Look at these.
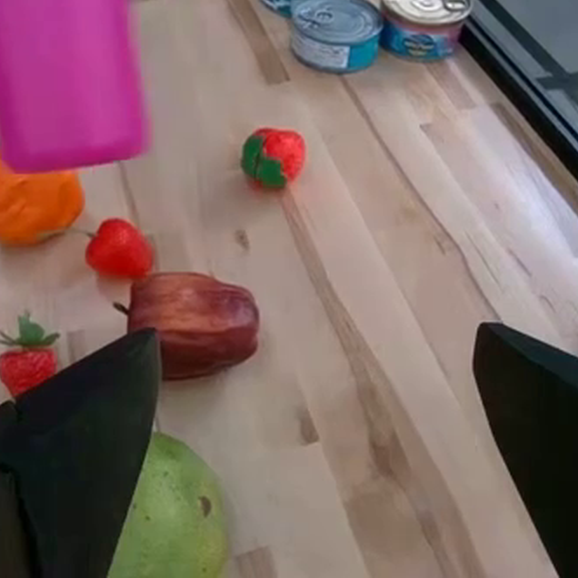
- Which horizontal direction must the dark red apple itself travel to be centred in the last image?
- Right.
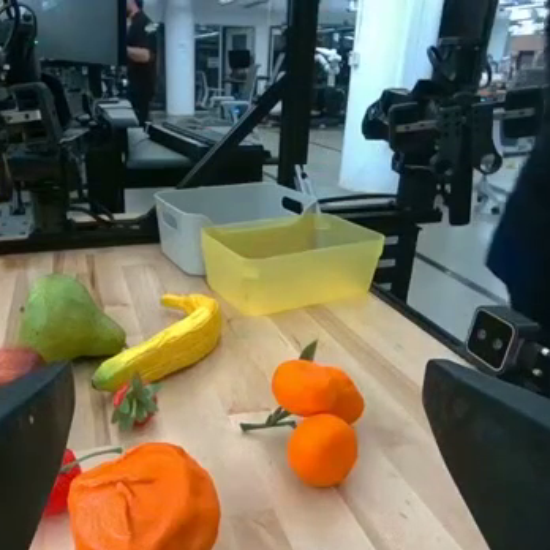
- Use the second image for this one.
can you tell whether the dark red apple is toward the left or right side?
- Left.
